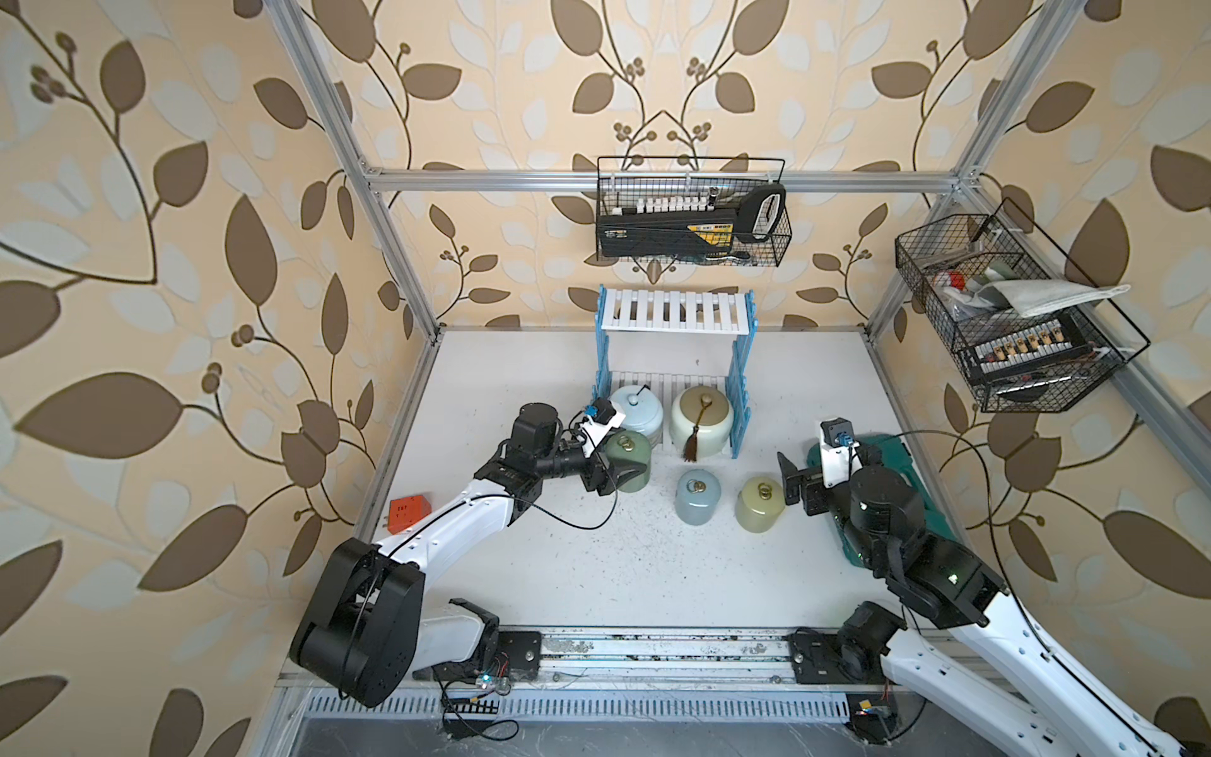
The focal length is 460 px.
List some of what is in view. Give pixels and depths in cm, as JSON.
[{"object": "yellow-green tea canister", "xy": [760, 501], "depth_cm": 83.8}, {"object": "blue tea canister", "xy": [697, 491], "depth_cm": 84.5}, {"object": "black yellow tool box", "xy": [652, 232], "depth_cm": 84.3}, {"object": "cream jar with tassel", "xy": [702, 417], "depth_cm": 90.7}]
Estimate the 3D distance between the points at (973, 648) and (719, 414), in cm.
51.3
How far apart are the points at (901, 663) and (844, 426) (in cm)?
32.7
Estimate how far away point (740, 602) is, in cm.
81.3
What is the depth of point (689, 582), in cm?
83.7
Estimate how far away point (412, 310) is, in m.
1.19
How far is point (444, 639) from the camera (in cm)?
56.4
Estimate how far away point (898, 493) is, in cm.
50.1
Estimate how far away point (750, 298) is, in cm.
89.0
